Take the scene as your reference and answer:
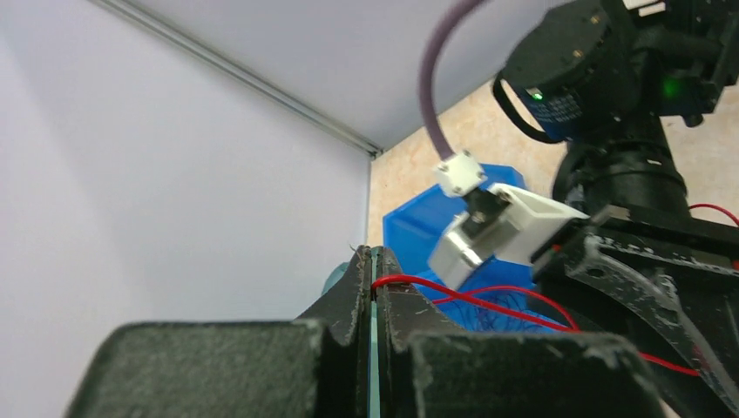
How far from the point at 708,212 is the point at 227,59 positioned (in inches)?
35.57

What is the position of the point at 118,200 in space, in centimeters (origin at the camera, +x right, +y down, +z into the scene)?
(-43.3, -1.4, 62.8)

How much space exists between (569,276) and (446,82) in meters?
0.761

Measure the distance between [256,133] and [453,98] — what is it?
462 millimetres

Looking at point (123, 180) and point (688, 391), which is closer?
point (688, 391)

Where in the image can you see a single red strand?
[400, 279]

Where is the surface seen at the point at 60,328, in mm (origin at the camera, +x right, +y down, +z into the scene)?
(-441, 168, 521)

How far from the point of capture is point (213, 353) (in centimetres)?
3.2

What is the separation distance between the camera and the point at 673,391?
179 millimetres

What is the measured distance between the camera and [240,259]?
730 millimetres

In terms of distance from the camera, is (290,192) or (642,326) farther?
(290,192)

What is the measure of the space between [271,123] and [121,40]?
0.328m

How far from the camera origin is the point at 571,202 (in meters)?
0.229

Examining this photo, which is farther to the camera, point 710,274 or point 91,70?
point 91,70

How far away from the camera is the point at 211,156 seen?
2.528 ft

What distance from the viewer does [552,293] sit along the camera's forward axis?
0.205 m

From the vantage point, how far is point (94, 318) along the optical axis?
550 mm

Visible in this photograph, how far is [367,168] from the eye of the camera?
106.7cm
